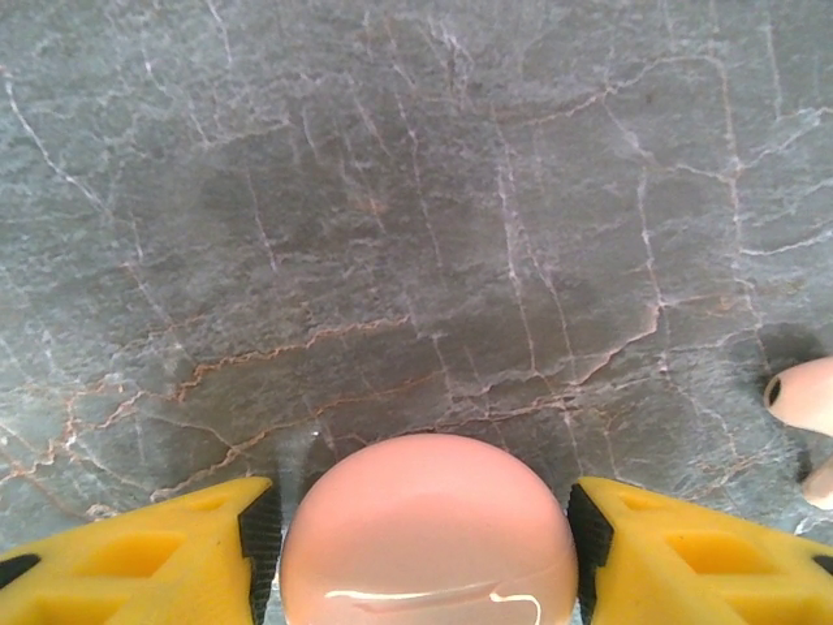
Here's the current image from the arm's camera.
1. Depth reading at the pink disc at pixel [430, 527]? No need to be exact.
0.07 m.
